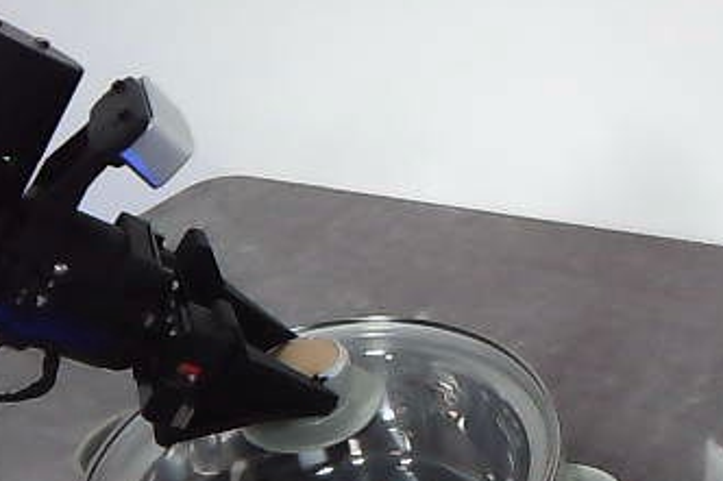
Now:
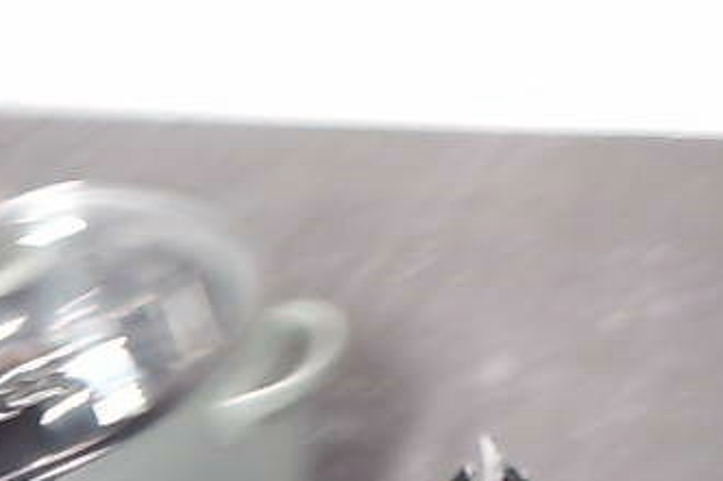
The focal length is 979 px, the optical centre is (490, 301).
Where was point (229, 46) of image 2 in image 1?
[524, 149]
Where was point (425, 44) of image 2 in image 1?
[716, 165]
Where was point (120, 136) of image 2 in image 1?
[416, 223]
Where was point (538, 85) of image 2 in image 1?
out of view
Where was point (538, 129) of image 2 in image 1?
out of view
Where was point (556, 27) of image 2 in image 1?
out of view
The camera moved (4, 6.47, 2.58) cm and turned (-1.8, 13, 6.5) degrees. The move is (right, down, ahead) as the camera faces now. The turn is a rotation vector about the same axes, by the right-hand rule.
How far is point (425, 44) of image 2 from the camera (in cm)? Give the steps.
Match in image 1: (716, 165)
Lens distortion: small
Corrected for the turn = (716, 165) rotated by (1.8, -13, -6.5) degrees = (473, 125)
Disparity in y = 125 - 44 = 81 px
Pixels from centre = 125 - 301 = -176 px
Depth = (focal length * move down - pixels from centre * move ahead) / disparity = (979 * 6.47 - (-176) * 2.58) / 81 = (6334.13 - (-454.08)) / 81 = 6788.21 / 81 = 83.8 cm
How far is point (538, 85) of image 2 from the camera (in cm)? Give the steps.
Match in image 1: out of view, so can't triangulate
Depth by eye ~ 84.0 cm
